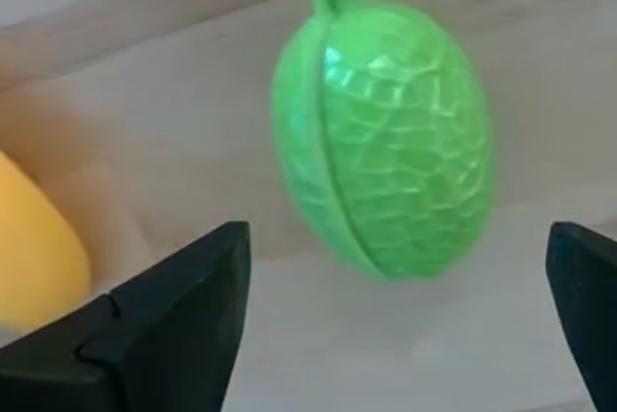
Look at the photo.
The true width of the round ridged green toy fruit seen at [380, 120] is 2.0 inches.
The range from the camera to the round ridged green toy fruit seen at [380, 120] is 5.0 inches.
